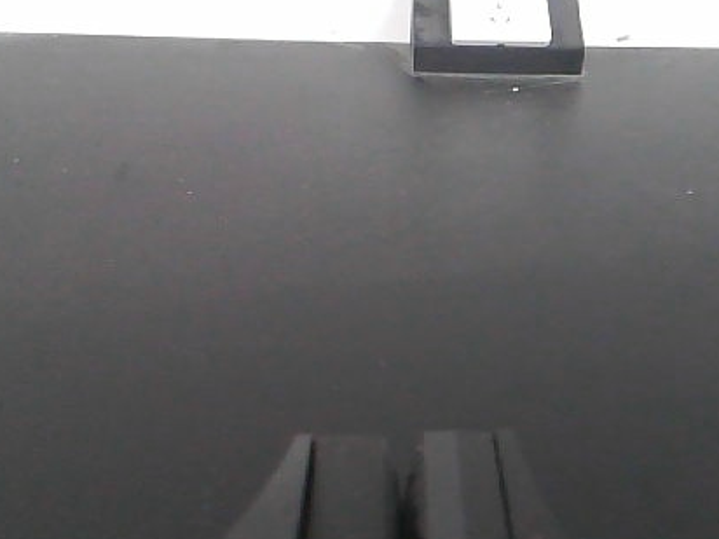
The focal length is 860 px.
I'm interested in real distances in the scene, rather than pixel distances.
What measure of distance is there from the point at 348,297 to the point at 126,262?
4.75 inches

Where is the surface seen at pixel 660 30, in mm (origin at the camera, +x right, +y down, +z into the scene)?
(279, -222, 793)

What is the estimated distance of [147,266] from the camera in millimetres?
457

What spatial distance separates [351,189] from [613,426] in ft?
0.805

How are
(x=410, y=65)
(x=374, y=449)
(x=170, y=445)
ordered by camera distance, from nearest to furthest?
1. (x=374, y=449)
2. (x=170, y=445)
3. (x=410, y=65)

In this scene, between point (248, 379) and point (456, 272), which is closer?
point (248, 379)

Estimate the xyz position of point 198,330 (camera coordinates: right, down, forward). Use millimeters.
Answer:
(-75, 29, 407)

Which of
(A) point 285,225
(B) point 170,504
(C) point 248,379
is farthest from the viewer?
(A) point 285,225

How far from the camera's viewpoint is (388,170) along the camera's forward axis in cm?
56.3

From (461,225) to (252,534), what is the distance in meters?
0.410

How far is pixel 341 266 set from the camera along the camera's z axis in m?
0.458

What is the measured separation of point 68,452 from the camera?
0.339 meters

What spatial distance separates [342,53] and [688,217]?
373mm

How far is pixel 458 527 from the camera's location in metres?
0.094

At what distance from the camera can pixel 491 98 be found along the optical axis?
677mm

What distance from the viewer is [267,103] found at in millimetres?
661

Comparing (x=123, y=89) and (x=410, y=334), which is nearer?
(x=410, y=334)

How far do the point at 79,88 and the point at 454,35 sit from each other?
30.4 cm

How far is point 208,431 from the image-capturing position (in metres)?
0.348

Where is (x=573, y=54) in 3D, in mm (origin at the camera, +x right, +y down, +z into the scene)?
(180, -181, 720)

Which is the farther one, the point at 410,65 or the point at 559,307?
the point at 410,65

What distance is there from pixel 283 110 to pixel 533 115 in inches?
7.37

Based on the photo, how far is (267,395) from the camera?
36.8 centimetres
